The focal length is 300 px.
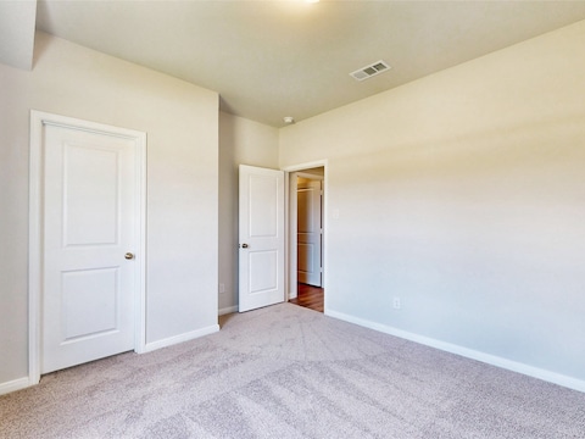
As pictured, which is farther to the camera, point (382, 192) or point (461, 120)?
point (382, 192)

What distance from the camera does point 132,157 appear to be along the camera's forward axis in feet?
8.83

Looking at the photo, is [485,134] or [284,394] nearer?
[284,394]

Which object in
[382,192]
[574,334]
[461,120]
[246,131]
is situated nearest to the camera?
[574,334]

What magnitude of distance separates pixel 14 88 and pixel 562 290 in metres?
4.28

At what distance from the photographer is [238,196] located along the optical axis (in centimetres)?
397

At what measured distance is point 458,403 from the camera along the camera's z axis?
2.05 metres

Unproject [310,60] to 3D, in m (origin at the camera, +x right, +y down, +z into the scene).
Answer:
(0.15, -1.41, 2.66)

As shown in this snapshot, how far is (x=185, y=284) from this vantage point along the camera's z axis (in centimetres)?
300

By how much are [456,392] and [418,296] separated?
101cm

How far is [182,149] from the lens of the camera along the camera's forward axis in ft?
9.75

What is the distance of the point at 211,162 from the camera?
10.5 ft

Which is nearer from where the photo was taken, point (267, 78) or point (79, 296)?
point (79, 296)

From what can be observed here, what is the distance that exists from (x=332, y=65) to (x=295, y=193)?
2.18 meters

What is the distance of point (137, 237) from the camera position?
106 inches

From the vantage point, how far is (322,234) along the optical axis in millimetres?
5639

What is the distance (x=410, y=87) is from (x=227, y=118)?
7.23 ft

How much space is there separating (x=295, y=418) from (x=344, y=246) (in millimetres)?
2172

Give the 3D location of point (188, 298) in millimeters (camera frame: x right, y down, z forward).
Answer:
(-1074, 803, 3017)

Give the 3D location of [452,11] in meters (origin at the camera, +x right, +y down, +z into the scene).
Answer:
(1.09, -1.42, 2.09)

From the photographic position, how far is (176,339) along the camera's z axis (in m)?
2.90

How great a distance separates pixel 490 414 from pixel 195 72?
3.52 meters

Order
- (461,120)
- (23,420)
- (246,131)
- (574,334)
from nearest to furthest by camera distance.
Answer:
(23,420)
(574,334)
(461,120)
(246,131)
